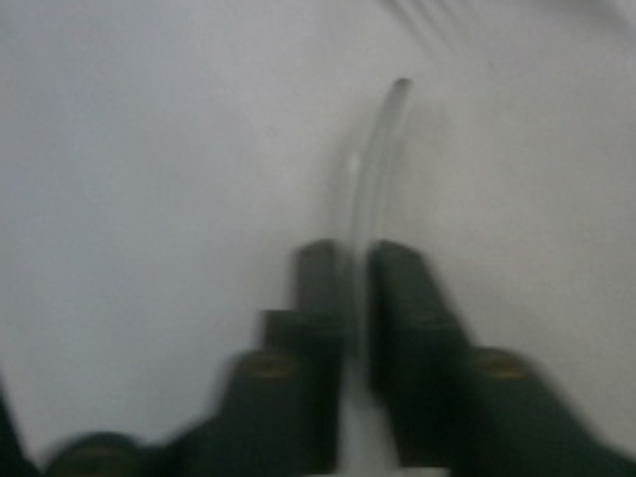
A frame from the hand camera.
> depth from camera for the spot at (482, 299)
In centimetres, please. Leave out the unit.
11.9
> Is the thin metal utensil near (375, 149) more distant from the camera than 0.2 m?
no
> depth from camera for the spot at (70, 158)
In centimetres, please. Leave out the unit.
13.4
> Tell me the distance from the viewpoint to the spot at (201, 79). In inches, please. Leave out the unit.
5.3
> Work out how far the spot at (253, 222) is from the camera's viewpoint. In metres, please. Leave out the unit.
0.127
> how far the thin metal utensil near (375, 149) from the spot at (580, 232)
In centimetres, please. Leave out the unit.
5.1
